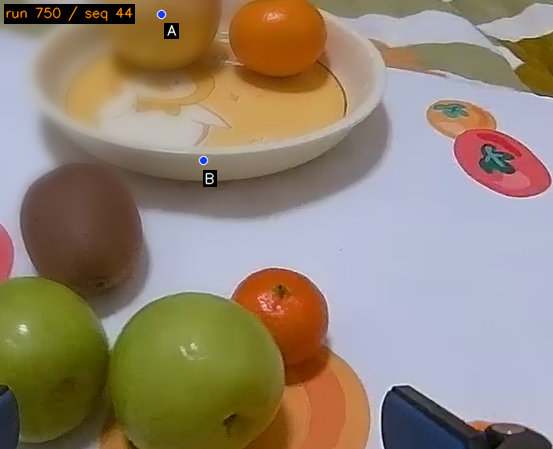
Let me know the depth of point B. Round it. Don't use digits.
Eleven inches
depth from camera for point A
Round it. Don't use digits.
Thirteen inches
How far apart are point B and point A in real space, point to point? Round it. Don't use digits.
Five inches
